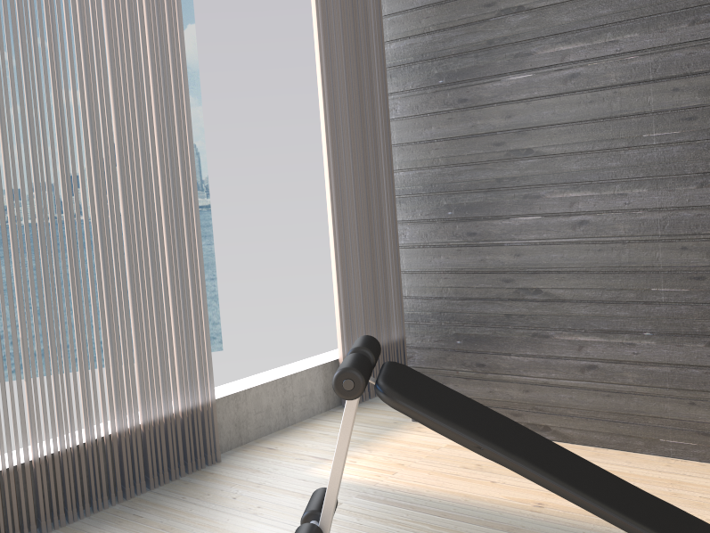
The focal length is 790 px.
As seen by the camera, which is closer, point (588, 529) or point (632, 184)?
point (588, 529)

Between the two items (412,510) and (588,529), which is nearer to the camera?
(588,529)

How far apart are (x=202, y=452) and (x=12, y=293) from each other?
3.80 feet

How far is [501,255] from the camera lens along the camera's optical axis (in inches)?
142

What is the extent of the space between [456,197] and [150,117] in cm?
144

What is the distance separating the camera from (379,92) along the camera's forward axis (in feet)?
15.1

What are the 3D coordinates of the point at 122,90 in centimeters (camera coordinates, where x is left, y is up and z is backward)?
(97, 73, -325)

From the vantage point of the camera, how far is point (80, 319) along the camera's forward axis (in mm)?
3056

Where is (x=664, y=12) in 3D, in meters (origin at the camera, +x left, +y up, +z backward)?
(-1.20, 0.99, -3.05)

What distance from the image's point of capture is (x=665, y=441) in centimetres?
326

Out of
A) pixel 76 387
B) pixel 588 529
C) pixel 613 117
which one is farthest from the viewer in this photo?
pixel 613 117

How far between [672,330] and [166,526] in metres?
2.10

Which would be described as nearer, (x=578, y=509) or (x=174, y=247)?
(x=578, y=509)

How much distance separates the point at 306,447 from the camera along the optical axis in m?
3.72

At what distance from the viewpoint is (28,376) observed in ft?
9.42

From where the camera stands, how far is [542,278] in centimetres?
350

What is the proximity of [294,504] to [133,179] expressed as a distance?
4.76 ft

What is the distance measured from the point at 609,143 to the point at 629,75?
0.92 feet

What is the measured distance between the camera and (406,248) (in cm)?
392

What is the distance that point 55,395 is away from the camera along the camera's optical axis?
2.99m

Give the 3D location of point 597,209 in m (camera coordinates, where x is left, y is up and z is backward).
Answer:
(-1.01, 0.24, -3.31)

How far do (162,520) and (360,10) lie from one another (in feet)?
9.65

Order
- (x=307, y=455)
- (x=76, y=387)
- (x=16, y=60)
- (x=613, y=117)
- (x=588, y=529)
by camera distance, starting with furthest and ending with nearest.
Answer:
1. (x=307, y=455)
2. (x=613, y=117)
3. (x=76, y=387)
4. (x=16, y=60)
5. (x=588, y=529)
